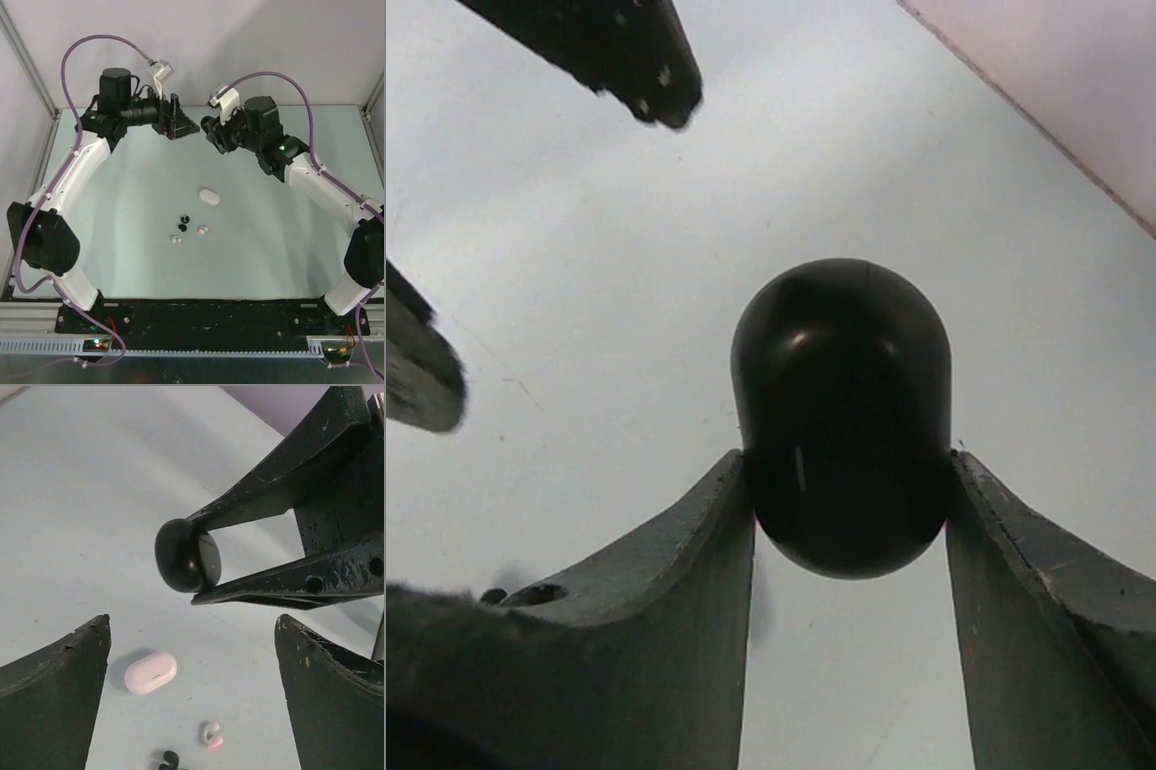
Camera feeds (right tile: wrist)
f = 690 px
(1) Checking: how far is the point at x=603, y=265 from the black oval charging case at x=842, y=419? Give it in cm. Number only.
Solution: 35.8
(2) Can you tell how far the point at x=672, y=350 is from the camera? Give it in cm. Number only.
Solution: 42.9
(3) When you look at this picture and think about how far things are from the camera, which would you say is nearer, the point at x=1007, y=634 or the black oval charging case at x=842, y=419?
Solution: point at x=1007, y=634
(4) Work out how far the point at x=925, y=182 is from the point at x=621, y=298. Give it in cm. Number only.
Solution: 22.3
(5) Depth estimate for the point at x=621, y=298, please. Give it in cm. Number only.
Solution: 43.9
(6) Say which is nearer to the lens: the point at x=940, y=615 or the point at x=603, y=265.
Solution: point at x=940, y=615
